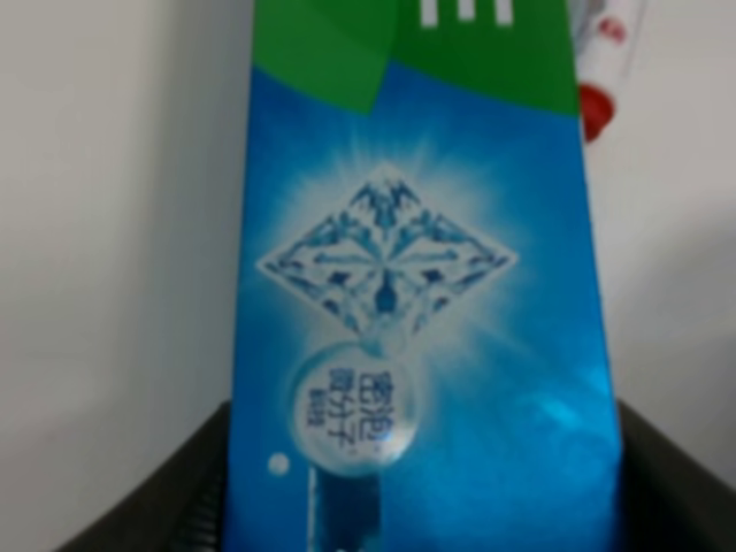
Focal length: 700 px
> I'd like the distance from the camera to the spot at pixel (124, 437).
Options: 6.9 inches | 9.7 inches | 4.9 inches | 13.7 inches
4.9 inches
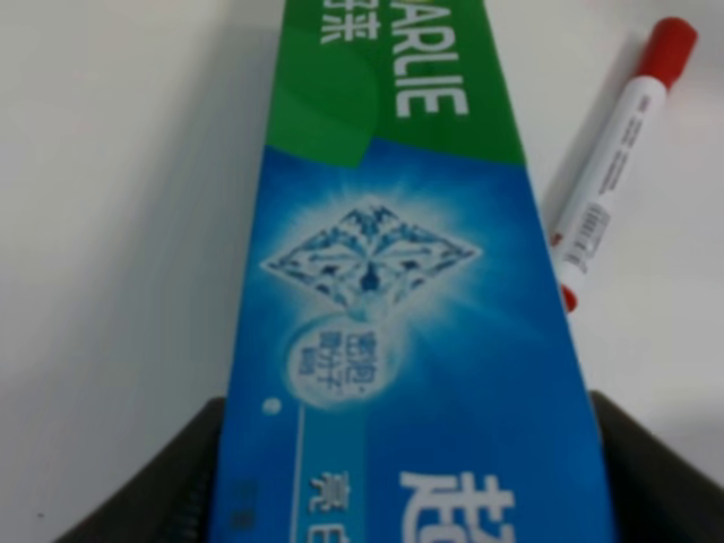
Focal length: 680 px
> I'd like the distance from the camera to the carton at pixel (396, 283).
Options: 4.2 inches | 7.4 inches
4.2 inches
